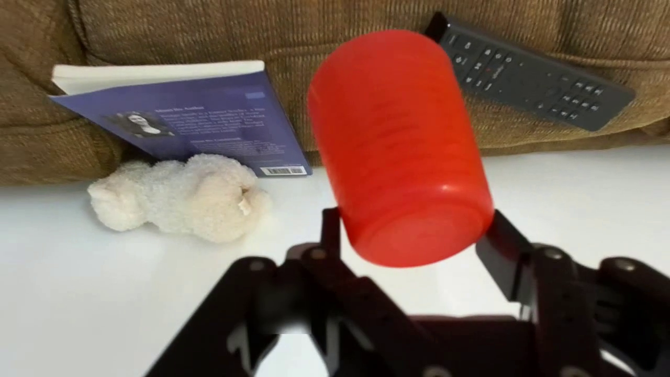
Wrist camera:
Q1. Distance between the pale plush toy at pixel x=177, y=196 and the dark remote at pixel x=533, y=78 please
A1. I get 326 mm.

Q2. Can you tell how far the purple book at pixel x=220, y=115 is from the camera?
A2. It's about 320 mm away.

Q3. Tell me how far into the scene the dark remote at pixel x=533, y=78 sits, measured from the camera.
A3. The dark remote at pixel x=533, y=78 sits about 301 mm away.

